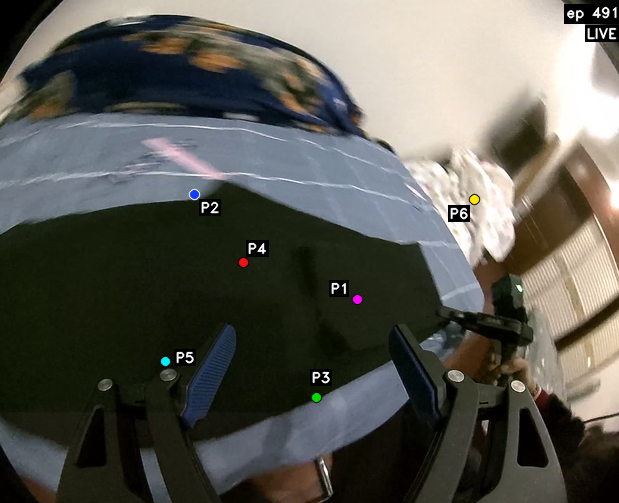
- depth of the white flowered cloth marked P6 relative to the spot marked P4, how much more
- 688 mm.
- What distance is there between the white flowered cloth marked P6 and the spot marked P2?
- 1126 mm.
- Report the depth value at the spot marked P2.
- 249 mm.
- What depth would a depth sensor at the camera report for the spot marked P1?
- 272 mm.
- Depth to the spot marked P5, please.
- 138 mm.
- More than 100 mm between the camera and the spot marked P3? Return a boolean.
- True
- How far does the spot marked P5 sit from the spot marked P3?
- 130 mm.
